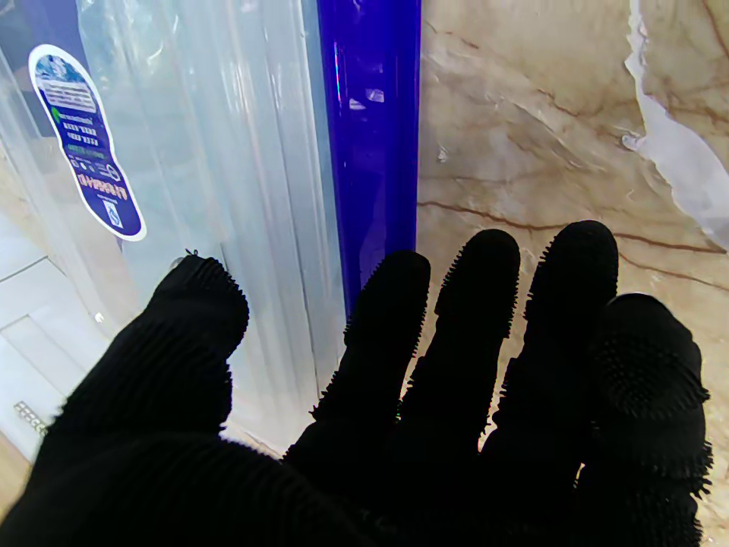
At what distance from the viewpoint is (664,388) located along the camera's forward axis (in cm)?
6.6

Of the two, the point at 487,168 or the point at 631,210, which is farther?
the point at 487,168

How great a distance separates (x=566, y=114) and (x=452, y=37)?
40 mm

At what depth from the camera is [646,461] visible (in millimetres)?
66

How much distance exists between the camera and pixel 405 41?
122 millimetres

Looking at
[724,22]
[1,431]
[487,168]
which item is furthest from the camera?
[1,431]

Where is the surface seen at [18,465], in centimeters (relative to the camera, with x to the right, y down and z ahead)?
(-28.5, 15.9, 35.8)

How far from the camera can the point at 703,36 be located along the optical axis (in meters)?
0.089

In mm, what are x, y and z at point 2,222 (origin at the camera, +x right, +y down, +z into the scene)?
(-401, -56, 494)

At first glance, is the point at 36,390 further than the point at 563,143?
Yes

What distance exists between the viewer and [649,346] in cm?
6.9

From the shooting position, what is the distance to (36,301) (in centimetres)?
44.9

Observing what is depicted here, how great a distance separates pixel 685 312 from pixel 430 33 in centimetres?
11.4

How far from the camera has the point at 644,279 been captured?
119 millimetres

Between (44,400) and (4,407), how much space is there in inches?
1.16

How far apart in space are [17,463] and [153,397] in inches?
16.02

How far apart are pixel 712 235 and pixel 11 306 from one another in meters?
0.560

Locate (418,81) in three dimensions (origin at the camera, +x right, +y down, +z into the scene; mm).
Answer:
(17, -60, 131)

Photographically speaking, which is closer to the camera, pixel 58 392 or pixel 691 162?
pixel 691 162

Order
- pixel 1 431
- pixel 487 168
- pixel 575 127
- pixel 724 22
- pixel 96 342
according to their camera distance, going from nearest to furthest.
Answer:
1. pixel 724 22
2. pixel 575 127
3. pixel 487 168
4. pixel 1 431
5. pixel 96 342

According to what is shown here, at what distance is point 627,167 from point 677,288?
39 mm

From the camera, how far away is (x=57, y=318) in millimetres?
443

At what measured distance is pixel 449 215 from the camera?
0.150 m
